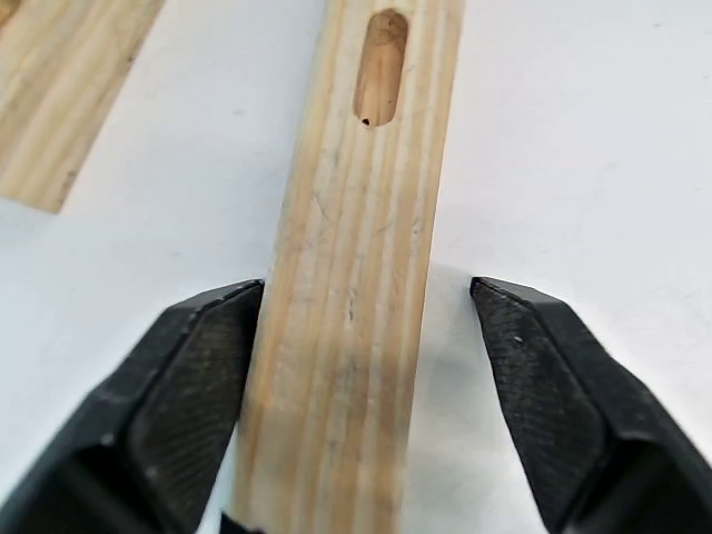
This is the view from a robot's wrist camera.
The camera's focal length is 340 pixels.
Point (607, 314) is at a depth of 10.1 centimeters.
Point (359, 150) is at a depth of 8.9 centimeters.
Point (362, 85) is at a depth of 9.5 centimeters.
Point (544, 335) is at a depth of 6.4 centimeters.
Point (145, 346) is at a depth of 6.1 centimeters.
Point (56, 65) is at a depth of 10.5 centimeters.
